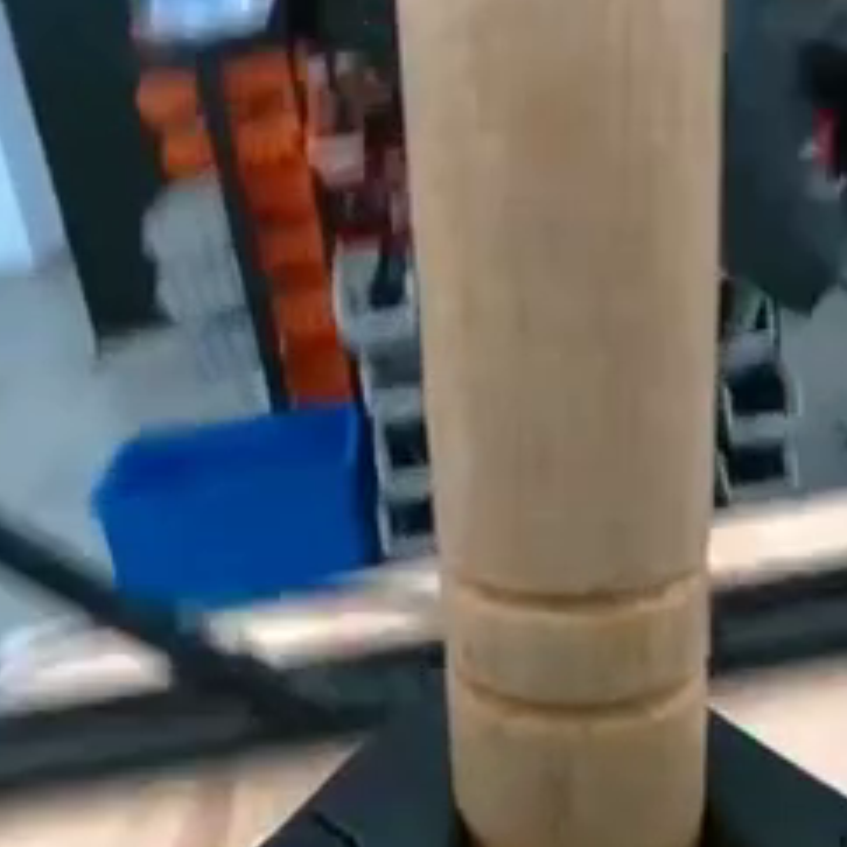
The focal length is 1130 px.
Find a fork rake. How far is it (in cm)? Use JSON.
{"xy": [561, 344], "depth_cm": 6.4}
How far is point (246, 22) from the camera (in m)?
2.273
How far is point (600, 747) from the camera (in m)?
0.071
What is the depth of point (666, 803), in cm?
7.3
